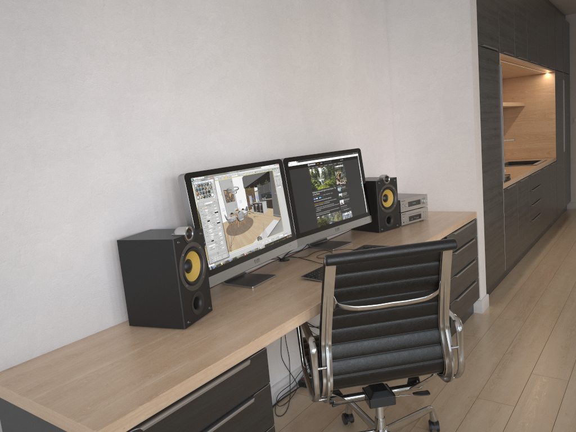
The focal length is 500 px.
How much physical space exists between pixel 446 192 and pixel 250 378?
8.22 feet

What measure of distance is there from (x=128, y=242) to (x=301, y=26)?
1.68 m

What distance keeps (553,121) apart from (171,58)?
18.1 ft

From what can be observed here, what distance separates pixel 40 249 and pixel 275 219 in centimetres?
108

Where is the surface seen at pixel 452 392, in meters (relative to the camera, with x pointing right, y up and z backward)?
(0.86, -0.92, -2.60)

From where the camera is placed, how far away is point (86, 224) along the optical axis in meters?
1.77

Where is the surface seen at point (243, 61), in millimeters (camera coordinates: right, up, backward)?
(-215, 754, -2426)

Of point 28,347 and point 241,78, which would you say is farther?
point 241,78

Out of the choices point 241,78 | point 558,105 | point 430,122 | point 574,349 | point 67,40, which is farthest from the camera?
point 558,105

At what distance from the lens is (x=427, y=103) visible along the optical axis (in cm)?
360

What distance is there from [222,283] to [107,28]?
1164mm

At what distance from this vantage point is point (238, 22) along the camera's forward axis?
239cm

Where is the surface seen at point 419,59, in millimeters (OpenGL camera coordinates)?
(946, 1119, -3576)

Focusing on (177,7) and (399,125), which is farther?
(399,125)

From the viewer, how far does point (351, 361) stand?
1826 mm

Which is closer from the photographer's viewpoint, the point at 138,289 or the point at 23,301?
the point at 23,301

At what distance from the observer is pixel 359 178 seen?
119 inches

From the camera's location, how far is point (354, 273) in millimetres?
1714

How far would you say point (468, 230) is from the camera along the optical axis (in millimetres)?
3390

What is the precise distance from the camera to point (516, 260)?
4.73 m

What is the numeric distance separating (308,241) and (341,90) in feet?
3.58

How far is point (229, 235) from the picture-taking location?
2.11m

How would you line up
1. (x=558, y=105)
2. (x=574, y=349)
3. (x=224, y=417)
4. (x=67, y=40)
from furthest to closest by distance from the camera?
(x=558, y=105), (x=574, y=349), (x=67, y=40), (x=224, y=417)
